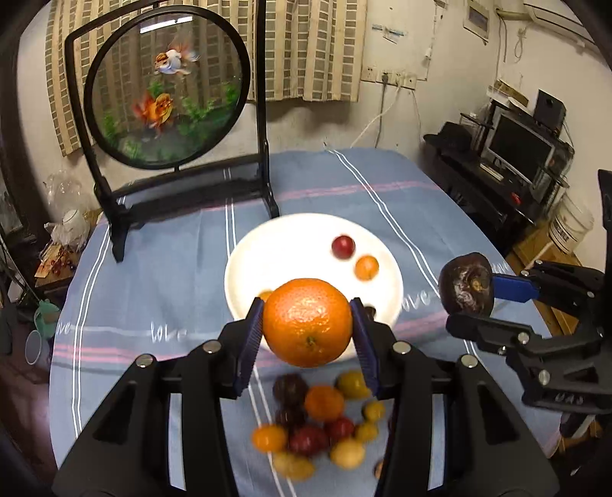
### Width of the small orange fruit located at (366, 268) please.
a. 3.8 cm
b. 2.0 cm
a

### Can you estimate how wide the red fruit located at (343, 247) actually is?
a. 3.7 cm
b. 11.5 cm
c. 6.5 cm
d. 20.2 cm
a

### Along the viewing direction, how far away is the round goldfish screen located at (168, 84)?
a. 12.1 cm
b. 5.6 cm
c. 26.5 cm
c

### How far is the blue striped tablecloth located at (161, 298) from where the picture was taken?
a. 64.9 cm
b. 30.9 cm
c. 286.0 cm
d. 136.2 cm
b

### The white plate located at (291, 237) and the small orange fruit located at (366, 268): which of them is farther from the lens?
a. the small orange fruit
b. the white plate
b

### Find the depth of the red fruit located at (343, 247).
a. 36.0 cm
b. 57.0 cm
a

